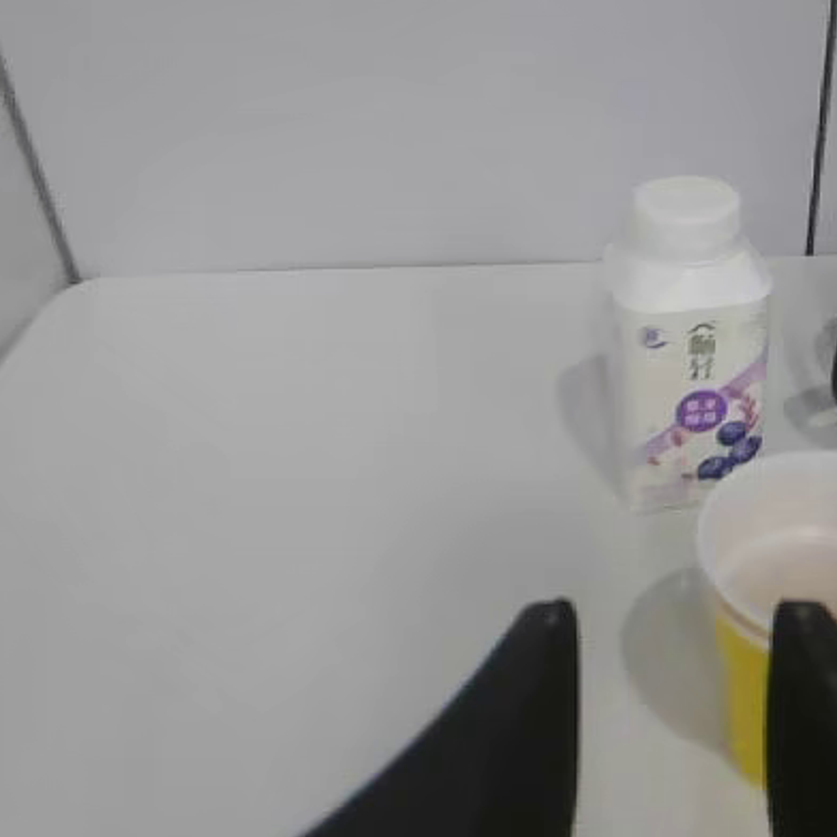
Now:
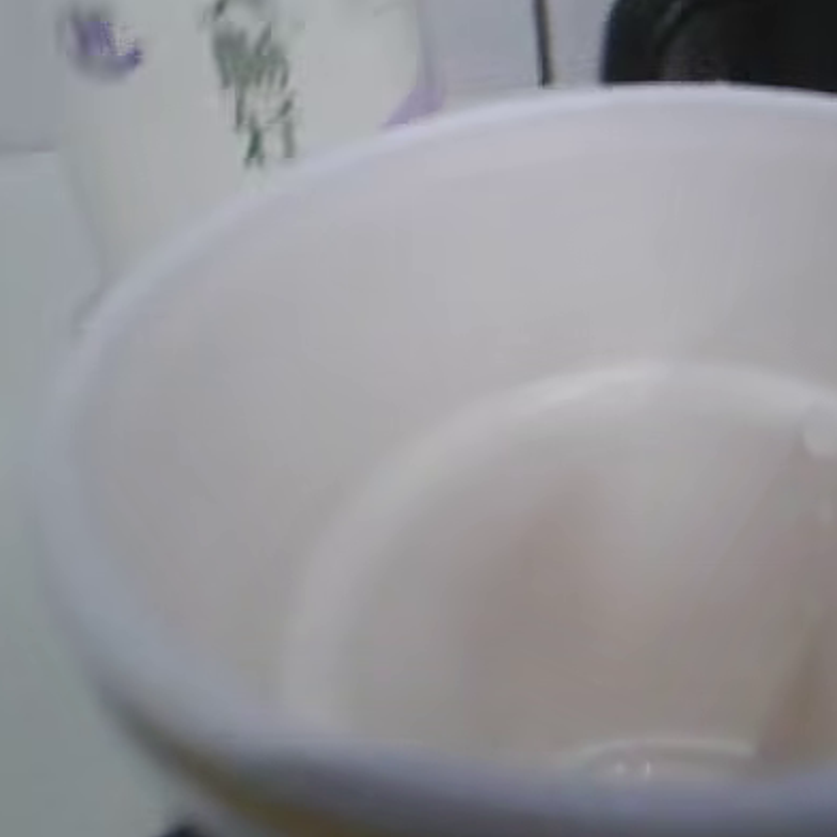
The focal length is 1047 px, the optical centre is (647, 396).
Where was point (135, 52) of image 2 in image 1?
[663, 342]
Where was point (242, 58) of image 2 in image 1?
[699, 344]
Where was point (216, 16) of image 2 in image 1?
[694, 331]
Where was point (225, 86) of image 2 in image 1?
[690, 353]
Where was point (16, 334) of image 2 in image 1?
[531, 394]
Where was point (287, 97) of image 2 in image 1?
[711, 358]
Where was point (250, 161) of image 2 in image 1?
[693, 377]
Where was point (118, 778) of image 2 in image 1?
[610, 608]
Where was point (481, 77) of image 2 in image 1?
[767, 246]
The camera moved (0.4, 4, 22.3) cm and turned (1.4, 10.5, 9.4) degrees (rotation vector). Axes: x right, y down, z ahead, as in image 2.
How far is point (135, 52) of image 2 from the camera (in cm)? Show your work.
Same point in image 1: (663, 342)
Lens distortion: small
With the camera's turn undone = (663, 342) rotated by (-1.4, -10.5, -9.4) degrees = (463, 381)
Disparity in y = 381 - 52 = 329 px
Pixels from centre = 381 - 396 = -15 px
Depth = (focal length * move down - pixels from centre * move ahead) / disparity = (1047 * 4 - (-15) * 22.3) / 329 = (4188 - (-334.5)) / 329 = 4522.5 / 329 = 13.7 cm
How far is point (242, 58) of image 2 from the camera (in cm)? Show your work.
Same point in image 1: (699, 344)
Lens distortion: small
With the camera's turn undone = (699, 344) rotated by (-1.4, -10.5, -9.4) degrees = (500, 377)
Disparity in y = 377 - 58 = 319 px
Pixels from centre = 377 - 396 = -19 px
Depth = (focal length * move down - pixels from centre * move ahead) / disparity = (1047 * 4 - (-19) * 22.3) / 319 = (4188 - (-423.7)) / 319 = 4611.7 / 319 = 14.5 cm
